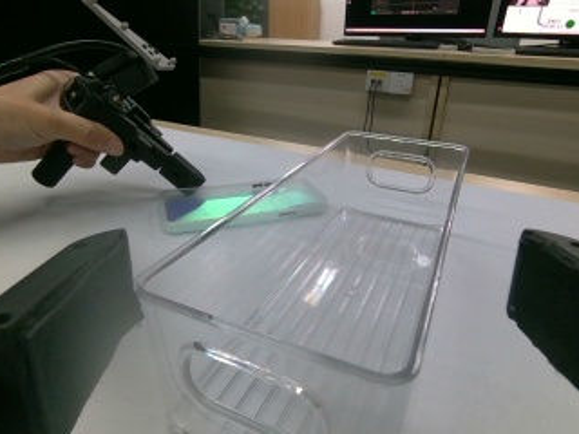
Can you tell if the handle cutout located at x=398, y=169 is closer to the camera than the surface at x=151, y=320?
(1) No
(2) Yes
1

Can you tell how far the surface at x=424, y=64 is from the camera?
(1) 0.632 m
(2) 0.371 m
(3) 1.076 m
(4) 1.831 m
3

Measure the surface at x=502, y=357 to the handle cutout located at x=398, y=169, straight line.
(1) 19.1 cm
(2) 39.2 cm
1

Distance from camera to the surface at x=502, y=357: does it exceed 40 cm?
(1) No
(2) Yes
1

